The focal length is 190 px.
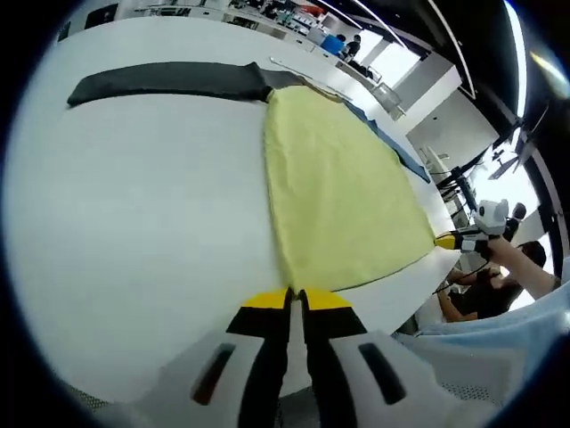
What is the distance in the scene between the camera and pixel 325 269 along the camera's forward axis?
15.0cm

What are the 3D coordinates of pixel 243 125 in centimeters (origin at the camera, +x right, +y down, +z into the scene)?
(-5.5, -9.2, 18.7)

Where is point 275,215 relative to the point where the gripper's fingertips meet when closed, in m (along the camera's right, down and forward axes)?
(-0.012, -0.046, 0.027)

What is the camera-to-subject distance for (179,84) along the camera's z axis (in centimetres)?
16.8

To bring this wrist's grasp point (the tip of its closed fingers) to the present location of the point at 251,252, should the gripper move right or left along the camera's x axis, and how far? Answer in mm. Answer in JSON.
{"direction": "left", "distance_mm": 27}

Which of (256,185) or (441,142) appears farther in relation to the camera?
(441,142)

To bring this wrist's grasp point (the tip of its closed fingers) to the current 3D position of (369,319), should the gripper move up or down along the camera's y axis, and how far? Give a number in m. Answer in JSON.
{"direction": "down", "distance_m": 0.053}

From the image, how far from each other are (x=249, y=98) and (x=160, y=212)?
0.648ft

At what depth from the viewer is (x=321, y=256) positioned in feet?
0.507

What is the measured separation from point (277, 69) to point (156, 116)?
1.097 ft

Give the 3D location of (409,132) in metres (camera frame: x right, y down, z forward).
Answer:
(3.169, -2.116, 4.145)

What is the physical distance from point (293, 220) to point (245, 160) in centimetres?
6.9

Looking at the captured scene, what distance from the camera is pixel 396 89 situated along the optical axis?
10.713ft

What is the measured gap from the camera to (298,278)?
5.27 inches

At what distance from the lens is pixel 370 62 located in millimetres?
4313

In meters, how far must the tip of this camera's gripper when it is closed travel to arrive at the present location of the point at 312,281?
0.023

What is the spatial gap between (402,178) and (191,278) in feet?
1.374

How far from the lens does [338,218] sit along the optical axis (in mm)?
189

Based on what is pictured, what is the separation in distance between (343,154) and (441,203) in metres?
0.572

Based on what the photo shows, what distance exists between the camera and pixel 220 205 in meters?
0.131

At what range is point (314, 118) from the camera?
277mm

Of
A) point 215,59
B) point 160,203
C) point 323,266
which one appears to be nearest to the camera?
point 160,203

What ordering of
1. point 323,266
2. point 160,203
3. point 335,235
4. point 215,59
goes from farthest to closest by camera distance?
point 215,59 → point 335,235 → point 323,266 → point 160,203

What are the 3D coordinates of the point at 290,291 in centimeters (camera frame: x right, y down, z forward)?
(-0.2, 5.6, 12.1)

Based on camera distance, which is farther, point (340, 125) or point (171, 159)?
point (340, 125)

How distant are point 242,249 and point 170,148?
10.5 cm

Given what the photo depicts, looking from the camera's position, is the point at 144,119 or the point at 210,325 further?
the point at 144,119
